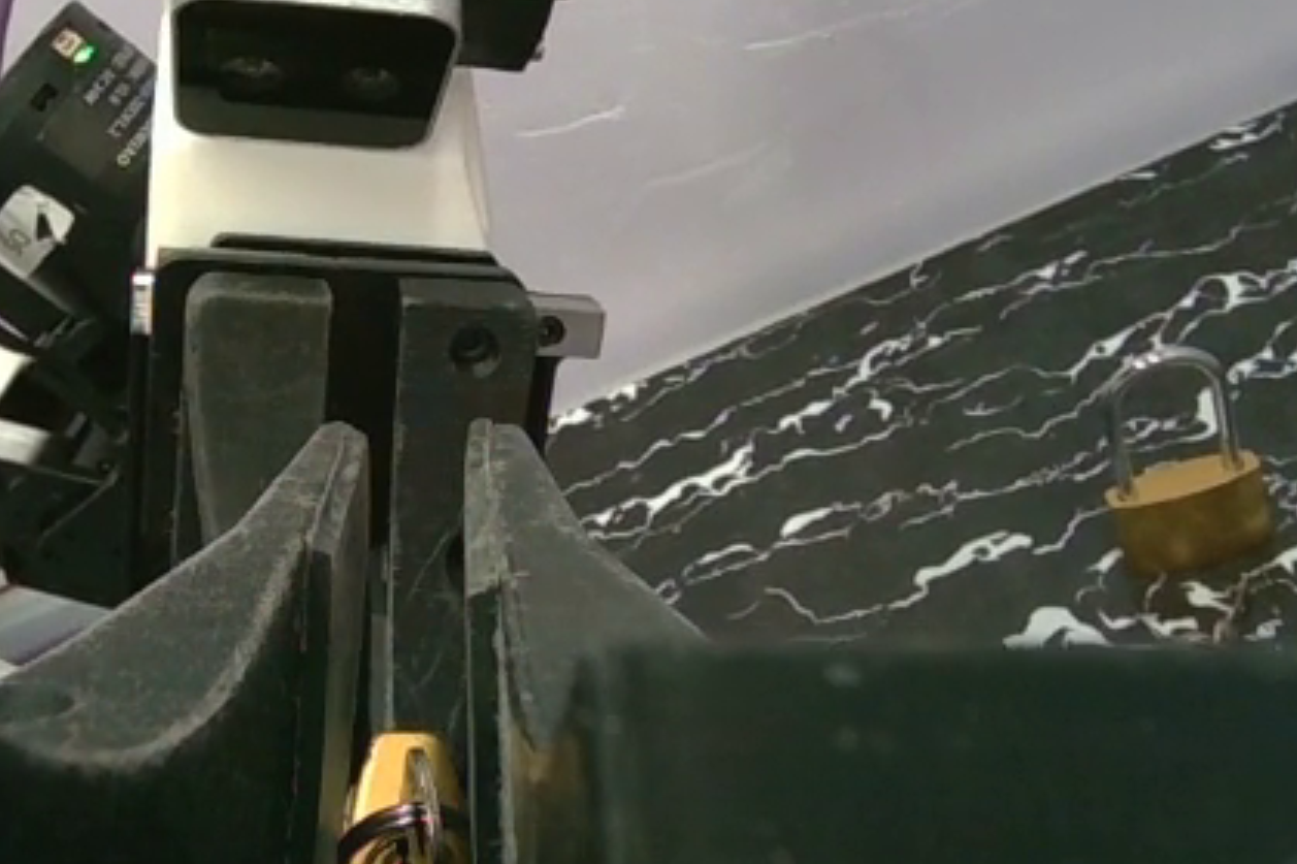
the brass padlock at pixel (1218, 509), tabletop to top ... 44 millimeters.
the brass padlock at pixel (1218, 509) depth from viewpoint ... 521 millimeters.
